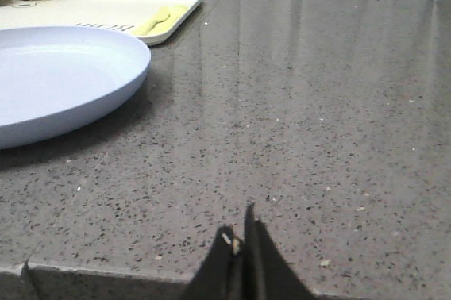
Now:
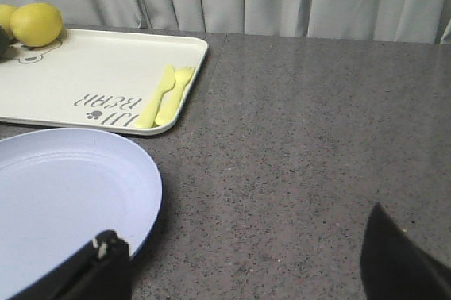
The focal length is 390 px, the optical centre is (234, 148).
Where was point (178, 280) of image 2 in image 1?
[166, 132]
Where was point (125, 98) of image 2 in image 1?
[117, 25]
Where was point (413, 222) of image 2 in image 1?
[420, 97]
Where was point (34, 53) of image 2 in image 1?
[29, 2]
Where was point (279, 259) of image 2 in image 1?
[278, 120]
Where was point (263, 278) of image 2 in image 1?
[260, 131]
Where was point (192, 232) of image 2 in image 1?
[183, 104]
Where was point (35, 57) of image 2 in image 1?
[29, 4]
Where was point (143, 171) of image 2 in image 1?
[132, 55]
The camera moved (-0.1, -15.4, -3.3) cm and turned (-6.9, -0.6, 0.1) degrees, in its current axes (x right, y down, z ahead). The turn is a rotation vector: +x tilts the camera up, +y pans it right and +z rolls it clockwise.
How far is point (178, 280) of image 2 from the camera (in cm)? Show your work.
Match in image 1: (166, 132)
Lens distortion: small
Corrected for the turn = (166, 132) rotated by (6.9, 0.6, -0.1) degrees = (169, 85)
Parallax in y = 85 - 280 = -195 px
Pixels from centre = 85 - 148 = -63 px
Depth = (focal length * move down - pixels from centre * move ahead) / parallax = (390 * (-15.4) - (-63) * (-3.3)) / (-195) = (-6006 - 207.9) / (-195) = -6213.9 / (-195) = 31.9 cm
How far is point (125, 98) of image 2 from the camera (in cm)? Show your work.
Match in image 1: (117, 25)
Lens distortion: small
Corrected for the turn = (117, 25) rotated by (6.9, 0.6, -0.1) degrees = (116, -28)
Parallax in y = -28 - 98 = -126 px
Pixels from centre = -28 - 148 = -176 px
Depth = (focal length * move down - pixels from centre * move ahead) / parallax = (390 * (-15.4) - (-176) * (-3.3)) / (-126) = (-6006 - 580.8) / (-126) = -6586.8 / (-126) = 52.3 cm
